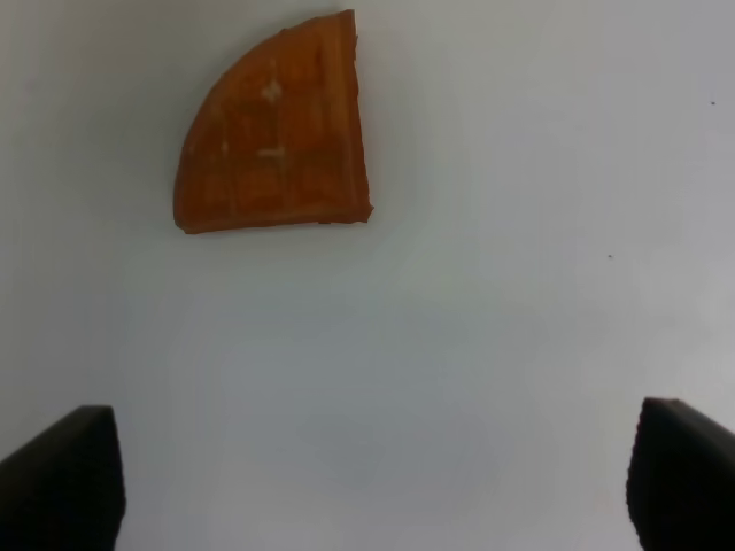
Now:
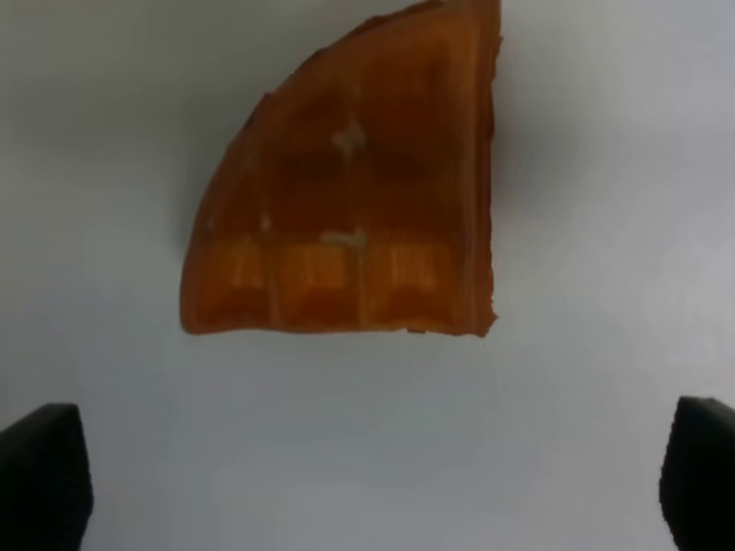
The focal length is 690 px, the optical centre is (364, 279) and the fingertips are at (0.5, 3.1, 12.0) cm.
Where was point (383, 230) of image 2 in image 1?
[294, 145]
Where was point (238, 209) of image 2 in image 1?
[208, 139]
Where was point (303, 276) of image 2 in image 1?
[249, 180]
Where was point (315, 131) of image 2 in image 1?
[251, 88]
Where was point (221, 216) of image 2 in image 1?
[198, 144]
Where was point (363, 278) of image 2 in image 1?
[285, 175]
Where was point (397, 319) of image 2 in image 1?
[308, 203]
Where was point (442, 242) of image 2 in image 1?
[330, 150]
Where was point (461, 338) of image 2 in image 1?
[352, 225]
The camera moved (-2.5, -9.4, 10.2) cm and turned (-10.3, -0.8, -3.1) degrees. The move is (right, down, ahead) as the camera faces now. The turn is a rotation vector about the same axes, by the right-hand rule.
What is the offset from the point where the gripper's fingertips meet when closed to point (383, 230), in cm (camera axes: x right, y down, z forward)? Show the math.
In image 1: (294, 145)
Lens distortion: small
Without the rotation = (294, 145) rotated by (10.3, 0.8, 3.1) degrees = (311, 7)
Parallax in y = 7 − 230 = -223 px
Pixels from centre = 7 − 279 = -272 px
Depth = (focal length × move down − pixels from centre × move ahead) ÷ parallax = (690 × (-9.4) − (-272) × 10.2) ÷ (-223) = (-6486 − (-2774.4)) ÷ (-223) = -3711.6 ÷ (-223) = 16.6 cm
Right of the camera = (x − centre x) × depth ÷ focal length = (383 − 364) × 16.6 ÷ 690 = 0.5 cm
Down from the camera = (y − centre y) × depth ÷ focal length = (230 − 279) × 16.6 ÷ 690 = -1.2 cm
From the fingertips = (right, down, depth) − fingertips = (0.5, -1.2, 16.6) − (0.5, 3.1, 12.0) = (0.0, -4.3, 4.6) cm
Between the fingers? no
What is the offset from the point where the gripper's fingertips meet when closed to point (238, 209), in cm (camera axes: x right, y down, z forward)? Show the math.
In image 1: (208, 139)
Lens distortion: small
Without the rotation = (208, 139) rotated by (10.3, 0.8, 3.1) degrees = (221, -4)
Parallax in y = -4 − 209 = -213 px
Pixels from centre = -4 − 279 = -283 px
Depth = (focal length × move down − pixels from centre × move ahead) ÷ parallax = (690 × (-9.4) − (-283) × 10.2) ÷ (-213) = (-6486 − (-2886.6)) ÷ (-213) = -3599.4 ÷ (-213) = 16.9 cm
Right of the camera = (x − centre x) × depth ÷ focal length = (238 − 364) × 16.9 ÷ 690 = -3.1 cm
Down from the camera = (y − centre y) × depth ÷ focal length = (209 − 279) × 16.9 ÷ 690 = -1.7 cm
From the fingertips = (right, down, depth) − fingertips = (-3.1, -1.7, 16.9) − (0.5, 3.1, 12.0) = (-3.6, -4.8, 4.9) cm
Between the fingers? no
